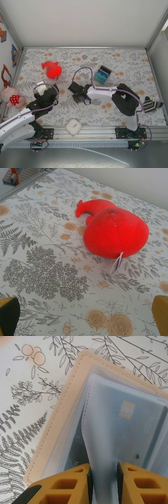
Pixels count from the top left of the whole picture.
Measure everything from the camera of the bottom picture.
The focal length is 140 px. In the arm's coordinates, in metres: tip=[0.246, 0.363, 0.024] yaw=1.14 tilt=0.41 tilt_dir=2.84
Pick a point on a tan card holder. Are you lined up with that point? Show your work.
Tan card holder: at (61, 408)
Where the gripper would land: (105, 467)
Gap right in the picture ≈ -0.033 m
Gap up in the picture ≈ 0.043 m
Picture right, in the arm's axes = (cos(yaw), sin(yaw)) = (cos(1.14), sin(1.14)) = (0.418, 0.909)
Picture up, in the arm's axes = (-sin(yaw), cos(yaw)) = (-0.909, 0.418)
Move = gap right · picture right + gap up · picture up = -0.033 · (0.418, 0.909) + 0.043 · (-0.909, 0.418) = (-0.053, -0.012) m
New position = tip + move = (0.246, 0.363) + (-0.053, -0.012) = (0.193, 0.351) m
Distance to move = √((-0.053)² + (-0.012)²) = 0.054 m
Lined up (within 0.02 m)? 0.054 ≥ 0.02, so no
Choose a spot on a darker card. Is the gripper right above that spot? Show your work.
Darker card: at (75, 456)
Where the gripper would land: (105, 467)
Gap right in the picture ≈ -0.024 m
Gap up in the picture ≈ 0.006 m
Picture right, in the arm's axes = (cos(yaw), sin(yaw)) = (cos(1.14), sin(1.14)) = (0.418, 0.909)
Picture up, in the arm's axes = (-sin(yaw), cos(yaw)) = (-0.909, 0.418)
Move = gap right · picture right + gap up · picture up = -0.024 · (0.418, 0.909) + 0.006 · (-0.909, 0.418) = (-0.015, -0.019) m
New position = tip + move = (0.246, 0.363) + (-0.015, -0.019) = (0.231, 0.344) m
Distance to move = √((-0.015)² + (-0.019)²) = 0.024 m
Lined up (within 0.02 m)? 0.024 ≥ 0.02, so no
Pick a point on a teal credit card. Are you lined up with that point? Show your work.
Teal credit card: at (141, 425)
Where the gripper would land: (105, 467)
Gap right in the picture ≈ 0.026 m
Gap up in the picture ≈ 0.030 m
Picture right, in the arm's axes = (cos(yaw), sin(yaw)) = (cos(1.14), sin(1.14)) = (0.418, 0.909)
Picture up, in the arm's axes = (-sin(yaw), cos(yaw)) = (-0.909, 0.418)
Move = gap right · picture right + gap up · picture up = 0.026 · (0.418, 0.909) + 0.030 · (-0.909, 0.418) = (-0.016, 0.036) m
New position = tip + move = (0.246, 0.363) + (-0.016, 0.036) = (0.230, 0.399) m
Distance to move = √((-0.016)² + 0.036²) = 0.039 m
Lined up (within 0.02 m)? 0.039 ≥ 0.02, so no
